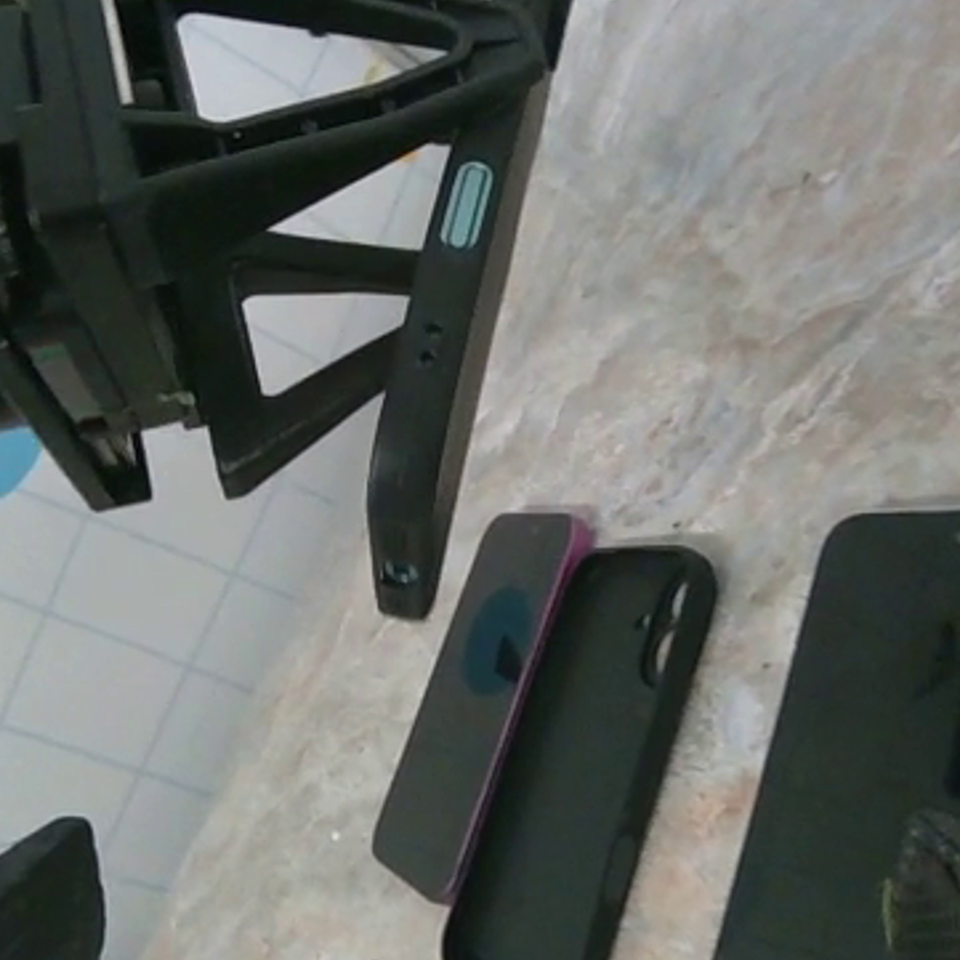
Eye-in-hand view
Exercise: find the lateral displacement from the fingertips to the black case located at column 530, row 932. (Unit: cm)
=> 1.2 to the right
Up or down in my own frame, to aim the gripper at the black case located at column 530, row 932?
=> down
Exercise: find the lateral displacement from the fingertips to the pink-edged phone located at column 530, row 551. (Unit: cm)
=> 1.4 to the right
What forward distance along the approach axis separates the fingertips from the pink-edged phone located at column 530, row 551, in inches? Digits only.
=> 11.1
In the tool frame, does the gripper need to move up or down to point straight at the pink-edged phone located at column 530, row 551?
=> down
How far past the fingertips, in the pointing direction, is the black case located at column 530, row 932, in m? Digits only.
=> 0.155
